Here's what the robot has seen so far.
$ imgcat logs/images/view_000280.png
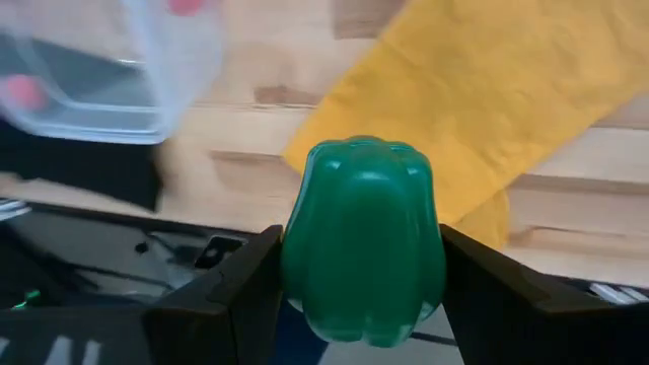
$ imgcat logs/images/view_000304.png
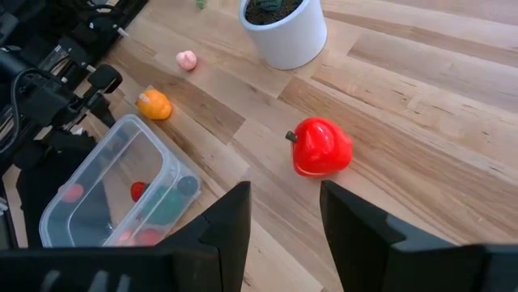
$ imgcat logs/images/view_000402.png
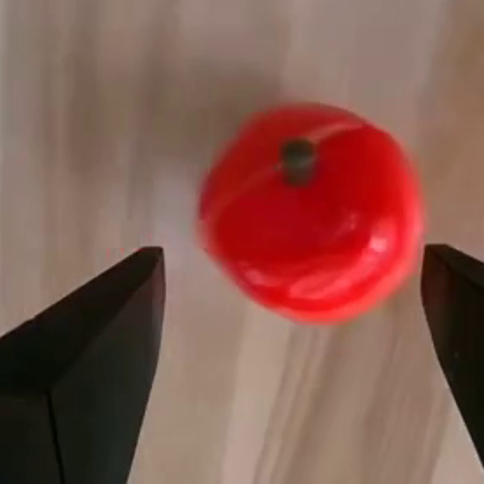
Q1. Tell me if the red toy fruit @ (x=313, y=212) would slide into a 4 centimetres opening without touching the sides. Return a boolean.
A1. False

